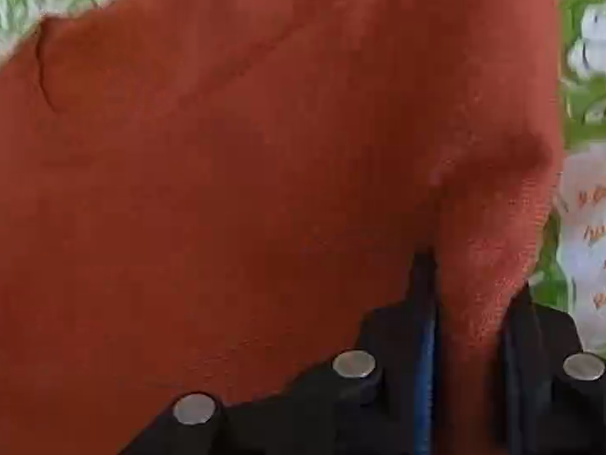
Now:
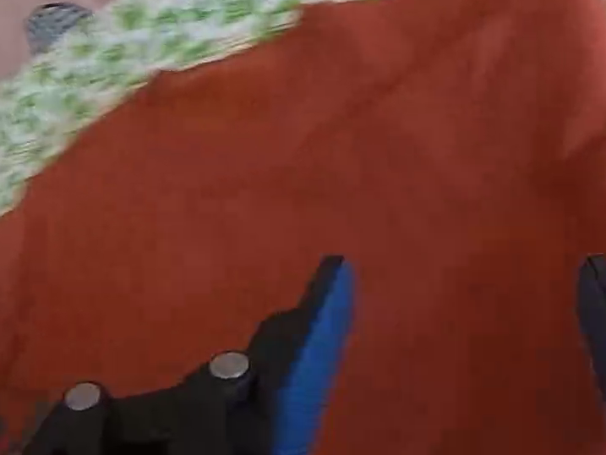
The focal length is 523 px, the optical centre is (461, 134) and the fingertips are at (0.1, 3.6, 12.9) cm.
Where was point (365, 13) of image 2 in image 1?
out of view
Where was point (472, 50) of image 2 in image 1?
out of view
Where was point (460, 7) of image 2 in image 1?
out of view
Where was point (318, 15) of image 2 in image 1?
out of view
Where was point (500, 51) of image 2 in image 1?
out of view
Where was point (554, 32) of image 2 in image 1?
out of view
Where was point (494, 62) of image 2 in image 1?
[399, 15]
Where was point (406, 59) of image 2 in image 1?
[295, 8]
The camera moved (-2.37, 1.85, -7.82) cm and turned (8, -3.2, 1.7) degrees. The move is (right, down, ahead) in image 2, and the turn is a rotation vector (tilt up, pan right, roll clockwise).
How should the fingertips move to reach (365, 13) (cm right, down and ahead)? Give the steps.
In image 1: out of view, so can't triangulate
Depth by eye ≈ 28.1 cm
Right of the camera ≈ -5.3 cm
Down from the camera ≈ -6.7 cm
From the fingertips = (right, down, depth) − fingertips = (-5.3, -6.7, 28.1) − (0.1, 3.6, 12.9) = (-5.4, -10.3, 15.2) cm
Between the fingers? no
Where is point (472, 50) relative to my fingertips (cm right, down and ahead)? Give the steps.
In image 1: out of view, so can't triangulate
Depth by eye ≈ 23.2 cm
Right of the camera = (x − centre x) × depth ÷ focal length = (472 − 461) × 23.2 ÷ 523 = 0.5 cm
Down from the camera = (y − centre y) × depth ÷ focal length = (50 − 134) × 23.2 ÷ 523 = -3.7 cm
From the fingertips = (right, down, depth) − fingertips = (0.5, -3.7, 23.2) − (0.1, 3.6, 12.9) = (0.4, -7.3, 10.3) cm
Between the fingers? no
